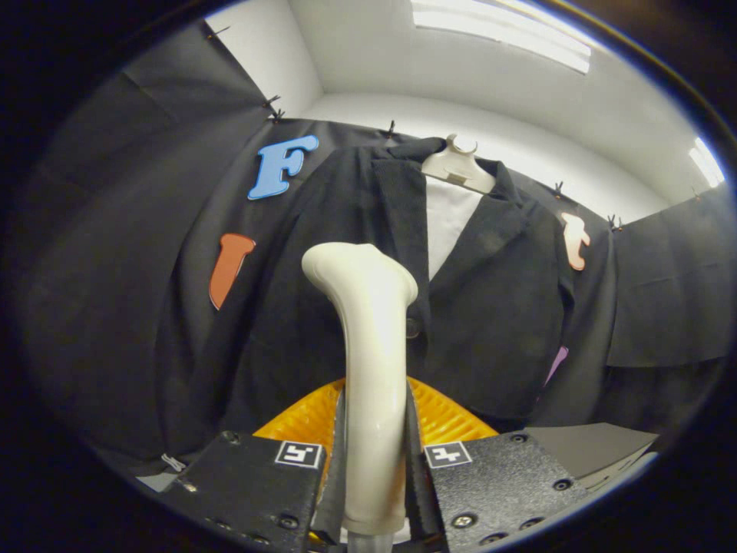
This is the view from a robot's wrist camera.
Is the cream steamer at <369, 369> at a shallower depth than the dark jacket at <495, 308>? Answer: Yes.
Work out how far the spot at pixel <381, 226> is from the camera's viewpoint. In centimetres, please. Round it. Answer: Roughly 28 centimetres from the viewpoint.
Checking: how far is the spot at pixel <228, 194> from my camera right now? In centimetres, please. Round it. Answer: Estimated at 79 centimetres.
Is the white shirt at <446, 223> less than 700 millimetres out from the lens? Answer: Yes.
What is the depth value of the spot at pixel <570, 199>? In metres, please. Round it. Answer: Looks like 0.84 metres.
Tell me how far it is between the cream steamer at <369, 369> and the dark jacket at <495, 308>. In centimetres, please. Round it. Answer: Roughly 20 centimetres in a straight line.
